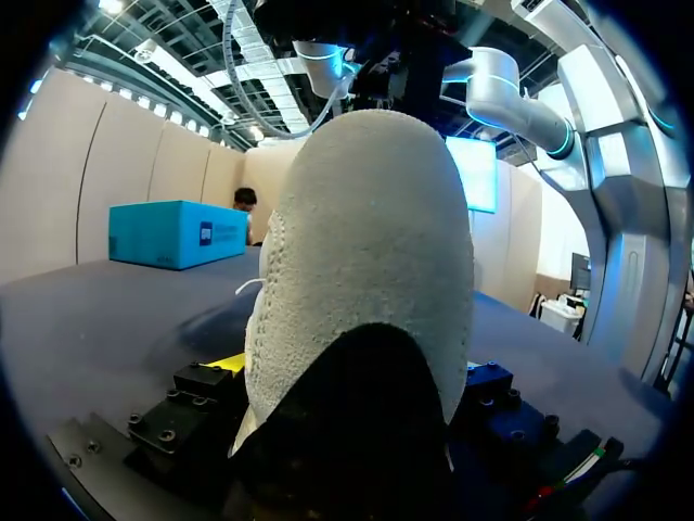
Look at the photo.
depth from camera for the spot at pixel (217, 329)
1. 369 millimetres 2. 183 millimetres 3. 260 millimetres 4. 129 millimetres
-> 2.
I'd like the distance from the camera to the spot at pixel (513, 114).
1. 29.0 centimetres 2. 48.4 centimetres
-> 1.
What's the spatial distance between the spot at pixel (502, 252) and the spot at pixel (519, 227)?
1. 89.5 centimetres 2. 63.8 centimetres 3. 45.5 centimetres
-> 3.
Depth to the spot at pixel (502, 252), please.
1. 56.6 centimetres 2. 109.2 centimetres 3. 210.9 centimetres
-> 3.
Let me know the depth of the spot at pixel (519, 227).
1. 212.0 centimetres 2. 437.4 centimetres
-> 1.
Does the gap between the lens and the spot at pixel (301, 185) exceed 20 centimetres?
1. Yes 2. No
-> 2.
